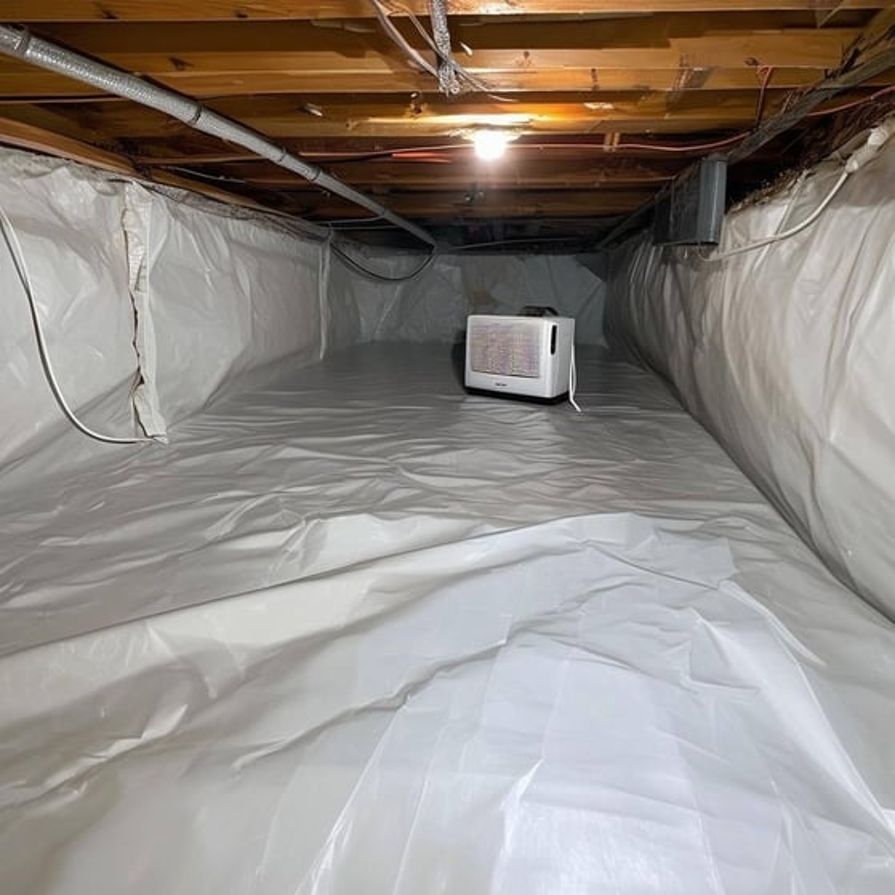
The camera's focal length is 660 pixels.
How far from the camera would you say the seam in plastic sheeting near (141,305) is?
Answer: Close to 7.9 feet.
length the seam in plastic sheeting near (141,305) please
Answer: 3.0 feet.
